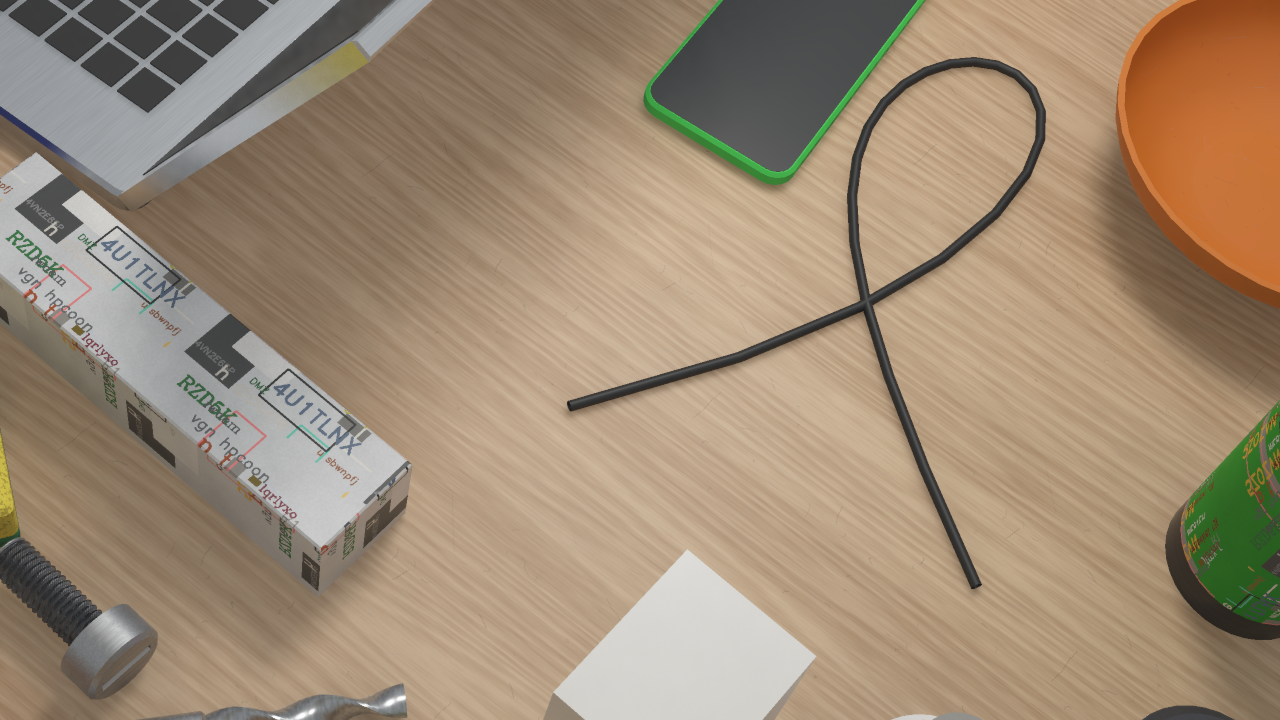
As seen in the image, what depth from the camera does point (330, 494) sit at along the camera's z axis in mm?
656

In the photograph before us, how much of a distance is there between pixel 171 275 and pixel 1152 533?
1.275ft

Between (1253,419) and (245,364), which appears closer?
(245,364)

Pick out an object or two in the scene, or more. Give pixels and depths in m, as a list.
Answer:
- bolt (79,622): 0.637 m

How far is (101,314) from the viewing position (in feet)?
2.22

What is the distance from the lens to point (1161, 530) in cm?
75.4

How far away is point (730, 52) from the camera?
0.83 metres

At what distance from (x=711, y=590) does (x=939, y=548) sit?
0.13 meters

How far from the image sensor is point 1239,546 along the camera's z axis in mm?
698

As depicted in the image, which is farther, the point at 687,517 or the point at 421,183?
the point at 421,183

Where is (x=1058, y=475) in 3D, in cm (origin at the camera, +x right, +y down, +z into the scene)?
(16.6, 4.6, 75.8)

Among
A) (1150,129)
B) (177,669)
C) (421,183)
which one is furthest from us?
(1150,129)

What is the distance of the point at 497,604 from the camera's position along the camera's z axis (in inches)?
27.14

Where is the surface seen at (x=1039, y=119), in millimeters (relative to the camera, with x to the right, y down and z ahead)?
(177, -107, 847)

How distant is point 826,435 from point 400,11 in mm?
262

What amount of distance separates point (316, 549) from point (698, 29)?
311mm

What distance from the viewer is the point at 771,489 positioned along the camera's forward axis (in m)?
0.73

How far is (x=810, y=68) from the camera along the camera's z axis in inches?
32.83
